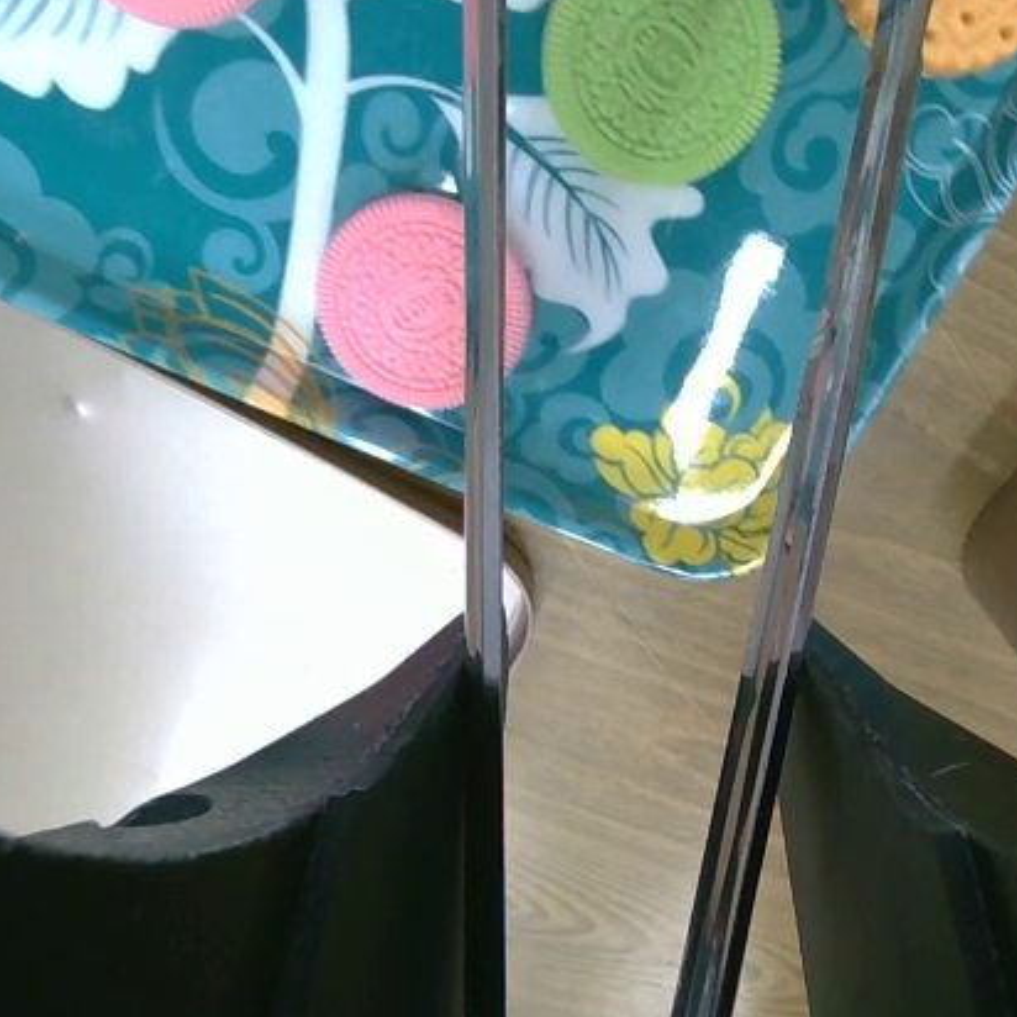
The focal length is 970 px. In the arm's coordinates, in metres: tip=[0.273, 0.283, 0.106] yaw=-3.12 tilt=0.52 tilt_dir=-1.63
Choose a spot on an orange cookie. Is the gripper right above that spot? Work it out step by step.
Orange cookie: pixel (991, 16)
Where the gripper would land: (610, 515)
Offset right in the picture: about 0.072 m
Offset up in the picture: about 0.100 m
Picture right, in the arm's axes = (cos(yaw), sin(yaw)) = (cos(-3.12), sin(-3.12)) = (-1.000, -0.022)
Picture up, in the arm's axes = (-sin(yaw), cos(yaw)) = (0.022, -1.000)
Move = offset right * picture right + offset up * picture up = 0.072 * (-1.000, -0.022) + 0.100 * (0.022, -1.000) = (-0.070, -0.102) m
New position = tip + move = (0.273, 0.283) + (-0.070, -0.102) = (0.203, 0.181) m
Length of the move = sqrt((-0.070)^2 + (-0.102)^2) = 0.124 m
Lined up (within 0.02 m)? 0.124 >= 0.02, so no
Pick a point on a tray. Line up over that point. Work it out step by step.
Tray: pixel (139, 181)
Where the gripper would land: (610, 515)
Offset right in the picture: about -0.094 m
Offset up in the picture: about 0.074 m
Picture right, in the arm's axes = (cos(yaw), sin(yaw)) = (cos(-3.12), sin(-3.12)) = (-1.000, -0.022)
Picture up, in the arm's axes = (-sin(yaw), cos(yaw)) = (0.022, -1.000)
Move = offset right * picture right + offset up * picture up = -0.094 * (-1.000, -0.022) + 0.074 * (0.022, -1.000) = (0.096, -0.072) m
New position = tip + move = (0.273, 0.283) + (0.096, -0.072) = (0.369, 0.211) m
Length of the move = sqrt(0.096^2 + (-0.072)^2) = 0.120 m
Already lined up (within 0.02 m)? 0.120 >= 0.02, so no
